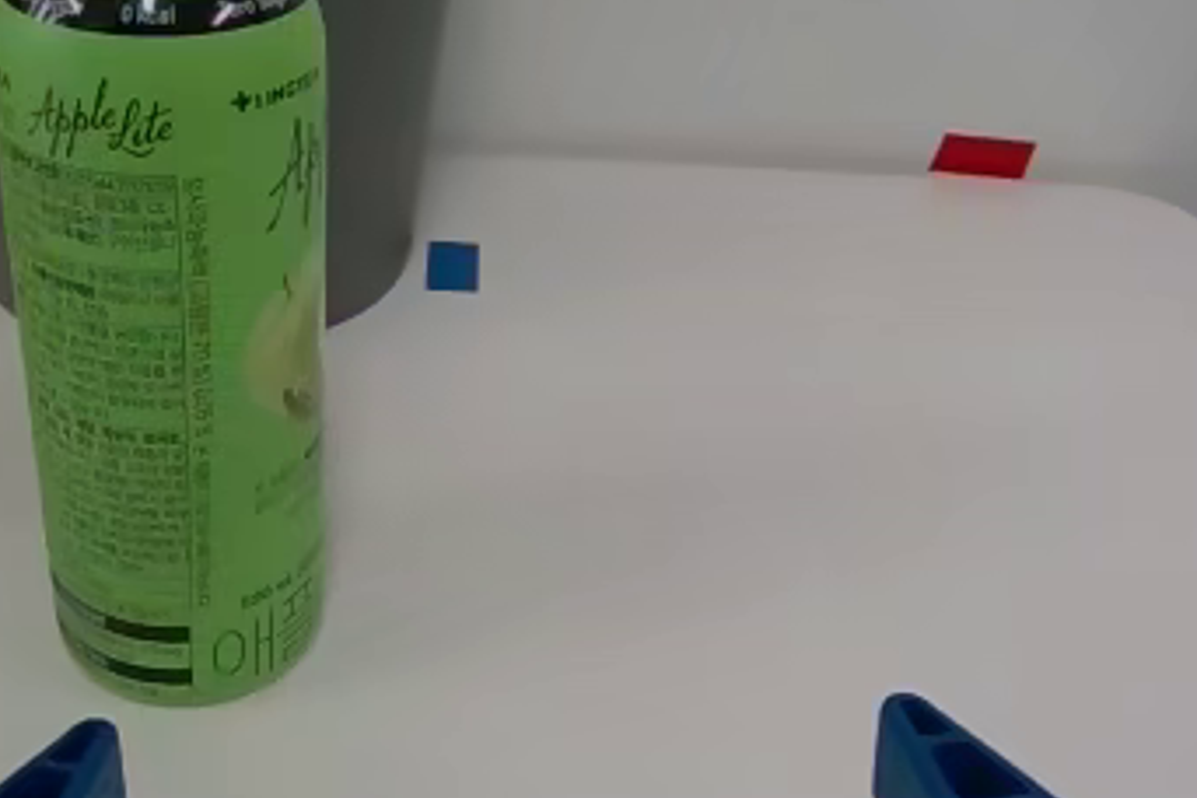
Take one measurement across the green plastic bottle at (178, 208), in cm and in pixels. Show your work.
Actual size ≈ 6.0 cm
Opposite edges: (5, 208), (323, 208)
Apparent size = 323 - 5 = 318 px
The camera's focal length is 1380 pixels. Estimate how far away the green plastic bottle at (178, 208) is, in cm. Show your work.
Distance = focal length * actual size / apparent size = 1380 * 6.0 / 318 = 26.0 cm
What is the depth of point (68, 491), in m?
0.291
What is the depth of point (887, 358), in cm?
47.9
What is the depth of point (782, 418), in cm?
44.3
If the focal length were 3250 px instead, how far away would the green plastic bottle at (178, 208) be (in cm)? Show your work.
Distance = focal length * actual size / apparent size = 3250 * 6.0 / 318 = 61.3 cm
